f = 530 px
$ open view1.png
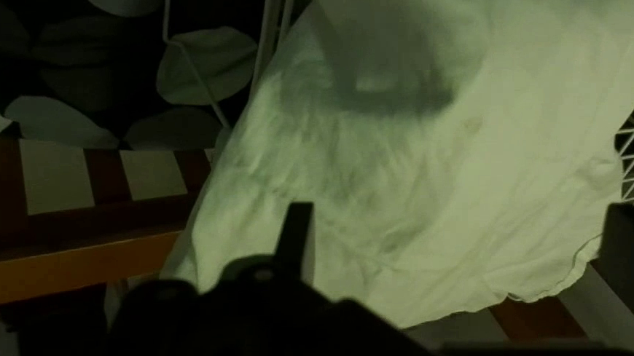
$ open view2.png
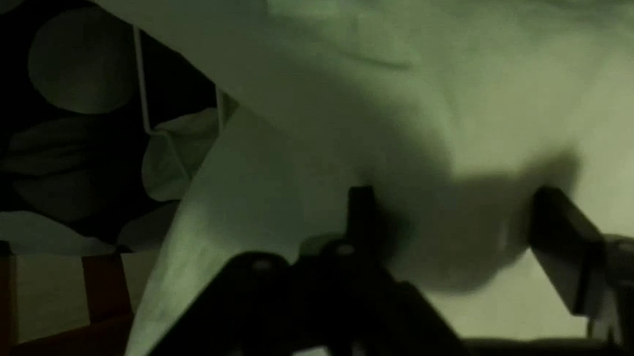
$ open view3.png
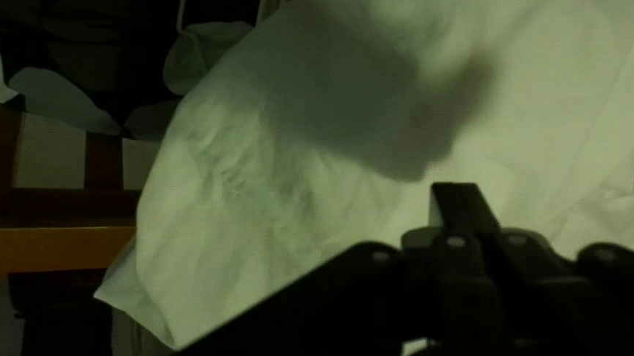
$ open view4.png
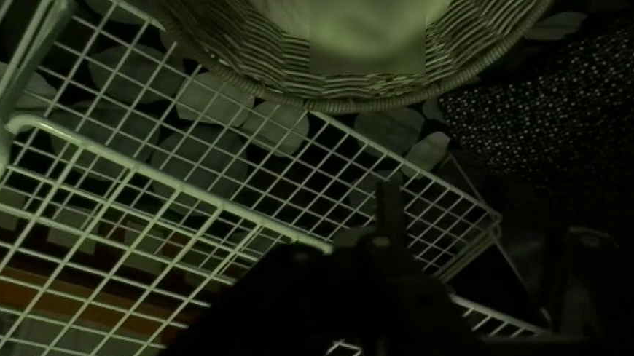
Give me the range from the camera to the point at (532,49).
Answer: About 69.9 cm
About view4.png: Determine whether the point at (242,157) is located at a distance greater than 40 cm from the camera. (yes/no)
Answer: Yes
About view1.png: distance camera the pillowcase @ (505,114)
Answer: About 24.7 cm
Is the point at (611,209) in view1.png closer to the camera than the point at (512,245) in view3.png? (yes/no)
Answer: No
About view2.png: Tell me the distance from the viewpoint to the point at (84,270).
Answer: About 58.7 cm
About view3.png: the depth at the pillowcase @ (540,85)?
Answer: About 20.7 cm
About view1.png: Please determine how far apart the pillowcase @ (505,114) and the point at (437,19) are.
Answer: About 5.7 cm
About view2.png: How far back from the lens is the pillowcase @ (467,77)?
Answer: About 13.8 cm
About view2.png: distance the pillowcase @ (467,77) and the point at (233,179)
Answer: About 10.9 cm
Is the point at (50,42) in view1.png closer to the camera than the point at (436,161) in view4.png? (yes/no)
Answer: Yes
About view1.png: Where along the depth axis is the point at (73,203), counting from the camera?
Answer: About 59.2 cm
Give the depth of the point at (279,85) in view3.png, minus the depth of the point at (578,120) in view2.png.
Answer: 10.0 cm
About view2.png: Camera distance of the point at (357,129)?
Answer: About 14.8 cm
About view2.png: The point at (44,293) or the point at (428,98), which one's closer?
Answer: The point at (428,98)
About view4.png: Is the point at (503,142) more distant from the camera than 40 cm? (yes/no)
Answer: Yes
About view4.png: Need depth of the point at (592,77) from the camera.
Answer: About 72.7 cm
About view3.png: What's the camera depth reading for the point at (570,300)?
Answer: About 9.5 cm
